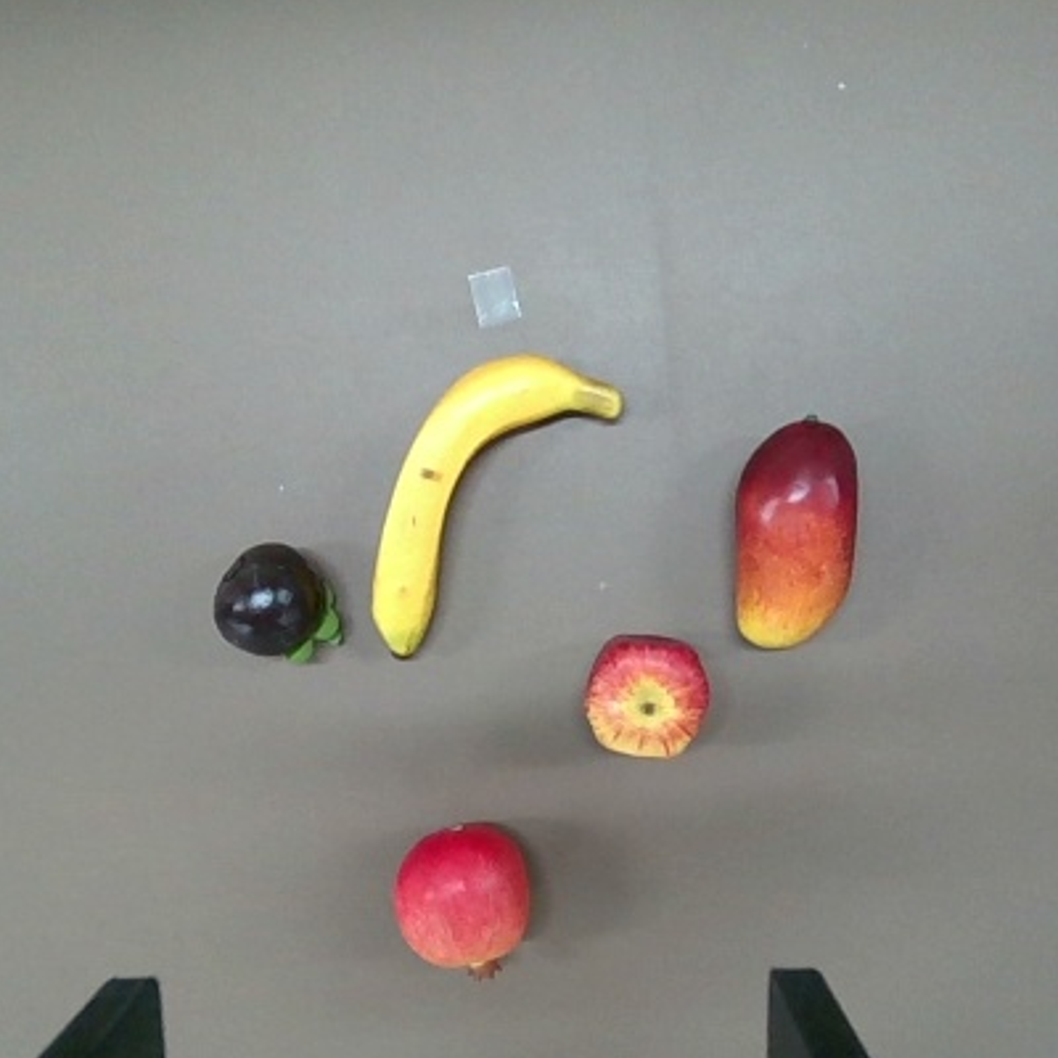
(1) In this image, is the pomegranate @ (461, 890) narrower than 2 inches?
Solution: No
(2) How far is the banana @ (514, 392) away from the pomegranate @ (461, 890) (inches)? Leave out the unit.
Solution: 10.5
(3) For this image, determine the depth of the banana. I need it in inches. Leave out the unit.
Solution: 21.3
